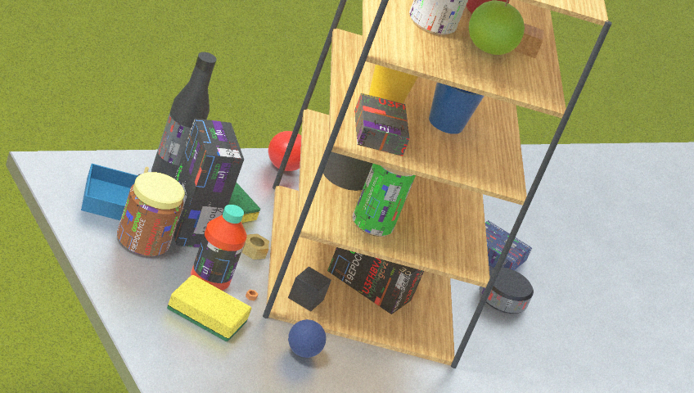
- What's the range from the camera to the box at (206, 178)?
A) 3.04 m B) 2.08 m
- A
- What's the range from the camera to the can at (381, 200)?
A) 2.96 m B) 0.65 m C) 1.39 m D) 6.31 m
- A
- What's the range from the camera to the tray at (106, 191)?
A) 0.68 m B) 0.32 m C) 1.47 m D) 3.16 m
- D
- What's the range from the camera to the cup at (452, 108)?
A) 2.97 m B) 9.07 m C) 6.25 m D) 4.31 m
- A
- What's the range from the camera to point (517, 299)?
A) 23.64 m B) 12.17 m C) 3.23 m D) 6.27 m
- C
- What's the range from the camera to point (171, 73)?
A) 4.80 m B) 2.45 m C) 1.25 m D) 9.43 m
- A
- What is the depth value of point (461, 7)?
A) 5.48 m B) 10.42 m C) 2.88 m
- C
- Point (171, 73) and the box at (206, 178): distance?
A) 1.02 m B) 3.16 m C) 1.80 m
- C
